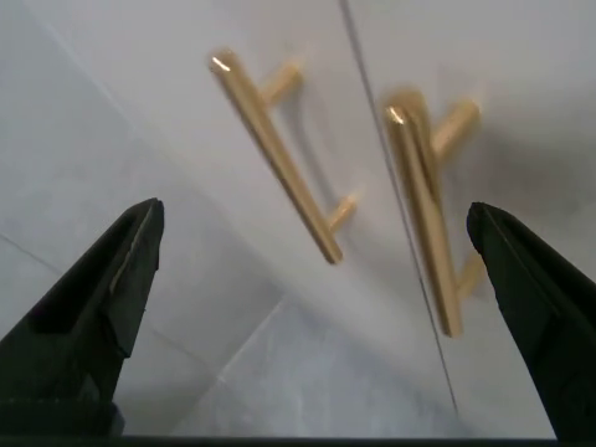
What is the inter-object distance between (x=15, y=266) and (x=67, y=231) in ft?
0.233

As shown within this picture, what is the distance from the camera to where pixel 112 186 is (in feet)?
1.733

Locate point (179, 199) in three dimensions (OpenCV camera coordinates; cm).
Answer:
(-17.3, -3.5, 59.5)

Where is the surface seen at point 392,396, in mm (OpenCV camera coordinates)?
(169, 308, 722)

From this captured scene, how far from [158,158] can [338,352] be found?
1.666 ft

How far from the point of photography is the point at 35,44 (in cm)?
41.3

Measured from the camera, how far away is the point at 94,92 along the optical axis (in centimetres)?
46.8

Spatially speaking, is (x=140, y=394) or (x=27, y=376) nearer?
(x=27, y=376)

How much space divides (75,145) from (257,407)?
0.614m

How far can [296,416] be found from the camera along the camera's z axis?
30.85 inches

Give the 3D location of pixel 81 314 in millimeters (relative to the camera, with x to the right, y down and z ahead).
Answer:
(-52, 22, 97)

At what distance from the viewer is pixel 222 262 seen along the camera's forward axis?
0.701 meters

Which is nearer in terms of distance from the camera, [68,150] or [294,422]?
[68,150]

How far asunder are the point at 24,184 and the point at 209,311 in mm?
374

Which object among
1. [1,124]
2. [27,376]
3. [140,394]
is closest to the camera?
[27,376]

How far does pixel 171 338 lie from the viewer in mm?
705

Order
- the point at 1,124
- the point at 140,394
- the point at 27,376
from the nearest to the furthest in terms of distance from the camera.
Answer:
the point at 27,376
the point at 1,124
the point at 140,394

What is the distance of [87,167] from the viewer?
1.633 ft

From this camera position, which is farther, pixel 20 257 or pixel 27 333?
pixel 20 257

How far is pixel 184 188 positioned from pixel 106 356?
20.38 inches

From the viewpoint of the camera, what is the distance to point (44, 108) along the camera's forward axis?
44.2 cm

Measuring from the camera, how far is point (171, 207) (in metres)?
0.596

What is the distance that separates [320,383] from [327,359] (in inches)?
1.81
